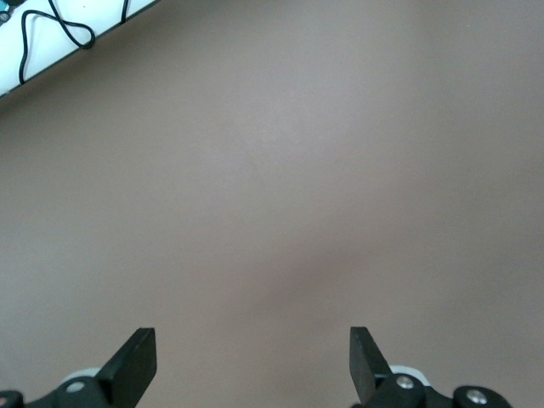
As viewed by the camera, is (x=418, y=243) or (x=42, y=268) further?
(x=42, y=268)

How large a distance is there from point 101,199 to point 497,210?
2.280 ft

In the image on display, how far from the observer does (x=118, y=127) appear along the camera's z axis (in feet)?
1.91

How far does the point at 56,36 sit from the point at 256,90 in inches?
14.42

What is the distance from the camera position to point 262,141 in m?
0.57

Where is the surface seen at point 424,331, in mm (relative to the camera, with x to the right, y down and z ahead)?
(267, 220, 584)

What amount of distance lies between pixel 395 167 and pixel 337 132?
4.52 inches

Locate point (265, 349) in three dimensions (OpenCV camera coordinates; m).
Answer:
(-0.017, 0.264, 0.610)

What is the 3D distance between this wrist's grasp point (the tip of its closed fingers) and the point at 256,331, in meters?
0.47

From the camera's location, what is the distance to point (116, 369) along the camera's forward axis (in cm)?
11.5

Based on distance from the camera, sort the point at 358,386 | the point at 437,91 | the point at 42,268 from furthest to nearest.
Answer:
the point at 42,268
the point at 437,91
the point at 358,386

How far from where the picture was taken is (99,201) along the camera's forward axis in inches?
23.66

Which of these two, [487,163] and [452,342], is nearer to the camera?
[487,163]

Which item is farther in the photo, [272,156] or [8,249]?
[8,249]

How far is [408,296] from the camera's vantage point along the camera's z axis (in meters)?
0.58

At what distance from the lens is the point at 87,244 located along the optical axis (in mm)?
612

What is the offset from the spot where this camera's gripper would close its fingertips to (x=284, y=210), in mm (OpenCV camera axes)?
(27, -58, 413)

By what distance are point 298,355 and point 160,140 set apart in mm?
464

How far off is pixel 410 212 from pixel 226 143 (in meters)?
0.34

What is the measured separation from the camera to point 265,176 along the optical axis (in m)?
0.57

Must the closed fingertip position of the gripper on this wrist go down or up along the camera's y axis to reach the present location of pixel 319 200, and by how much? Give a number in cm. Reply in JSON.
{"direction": "up", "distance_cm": 7.5}

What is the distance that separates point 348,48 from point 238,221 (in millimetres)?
344

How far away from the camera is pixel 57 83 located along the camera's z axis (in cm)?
58.1

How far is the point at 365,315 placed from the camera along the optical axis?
0.59 metres

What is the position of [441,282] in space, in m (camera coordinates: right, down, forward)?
(0.291, 0.131, 0.571)

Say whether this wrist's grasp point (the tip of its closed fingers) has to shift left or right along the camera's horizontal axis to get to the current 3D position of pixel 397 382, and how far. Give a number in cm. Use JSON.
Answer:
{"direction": "right", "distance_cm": 4.9}

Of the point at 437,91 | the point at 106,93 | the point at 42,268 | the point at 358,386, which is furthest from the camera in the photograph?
the point at 42,268
